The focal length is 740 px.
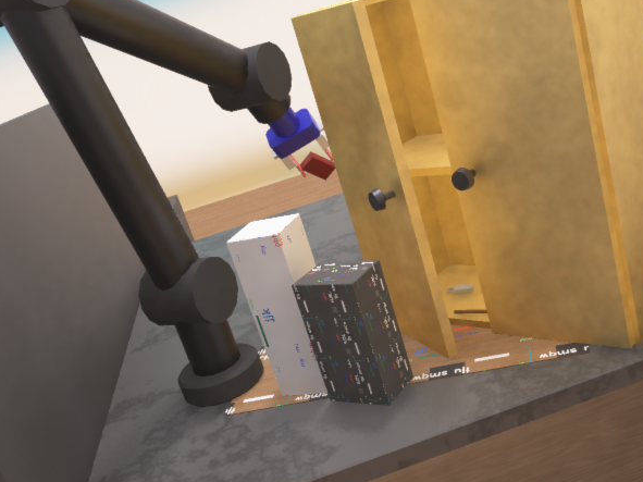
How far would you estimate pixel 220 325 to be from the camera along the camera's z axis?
1015 mm

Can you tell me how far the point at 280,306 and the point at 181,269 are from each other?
5.76 inches

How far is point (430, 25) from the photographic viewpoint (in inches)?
32.48

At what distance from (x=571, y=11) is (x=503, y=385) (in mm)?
415

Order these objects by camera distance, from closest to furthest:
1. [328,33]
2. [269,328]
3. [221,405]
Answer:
[328,33], [269,328], [221,405]

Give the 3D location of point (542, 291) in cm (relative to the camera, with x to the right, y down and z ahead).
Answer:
(26.5, 6.0, 87.3)

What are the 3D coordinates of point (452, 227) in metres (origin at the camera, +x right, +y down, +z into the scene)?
(0.207, -0.021, 1.163)

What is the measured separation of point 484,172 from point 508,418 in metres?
0.282

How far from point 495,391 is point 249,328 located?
1.680 ft

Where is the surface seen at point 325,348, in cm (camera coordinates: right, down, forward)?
(0.5, 13.0, 89.2)

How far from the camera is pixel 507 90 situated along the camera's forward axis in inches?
31.22

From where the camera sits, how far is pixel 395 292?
1003mm

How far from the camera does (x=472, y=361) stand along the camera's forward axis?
2.984 ft

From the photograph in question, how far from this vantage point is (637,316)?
2.684ft

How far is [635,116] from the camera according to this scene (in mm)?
809

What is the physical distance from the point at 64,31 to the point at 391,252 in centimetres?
46.7

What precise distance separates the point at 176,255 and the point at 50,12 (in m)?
0.318

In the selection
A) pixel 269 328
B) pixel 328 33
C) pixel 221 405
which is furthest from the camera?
pixel 221 405

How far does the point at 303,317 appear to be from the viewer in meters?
0.891

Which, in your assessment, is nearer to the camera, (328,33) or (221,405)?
(328,33)

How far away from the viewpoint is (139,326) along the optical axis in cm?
140.2
